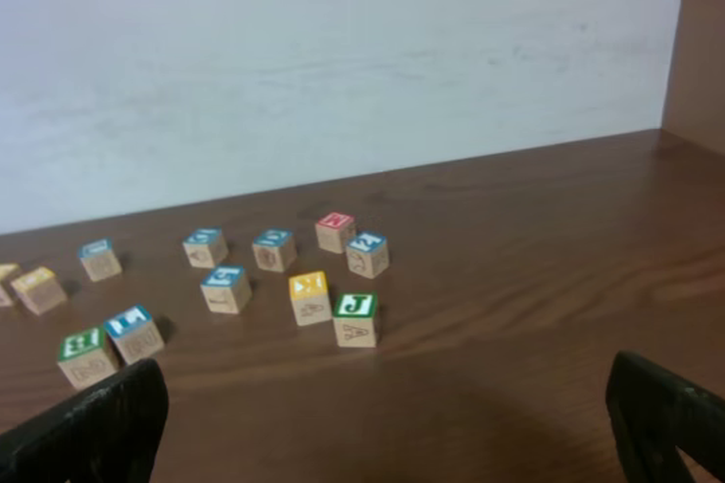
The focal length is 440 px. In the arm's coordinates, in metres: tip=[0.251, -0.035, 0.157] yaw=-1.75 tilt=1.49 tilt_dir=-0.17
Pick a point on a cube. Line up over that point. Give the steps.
Cube: pixel (89, 362)
Spot straight below the gripper: below the picture
Error right in the picture ≈ -0.235 m
Error up in the picture ≈ 0.168 m
Picture right, in the arm's axes = (cos(yaw), sin(yaw)) = (cos(-1.75), sin(-1.75)) = (-0.178, -0.984)
Picture up, in the arm's axes = (-sin(yaw), cos(yaw)) = (0.984, -0.178)
Move = error right × picture right + error up × picture up = -0.235 × (-0.178, -0.984) + 0.168 × (0.984, -0.178) = (0.207, 0.201) m
Goal = tip + move = (0.251, -0.035) + (0.207, 0.201) = (0.458, 0.166) m
Distance to move = √(0.207² + 0.201²) = 0.289 m
Lined up before the move (within 0.02 m)? 0.289 ≥ 0.02, so no
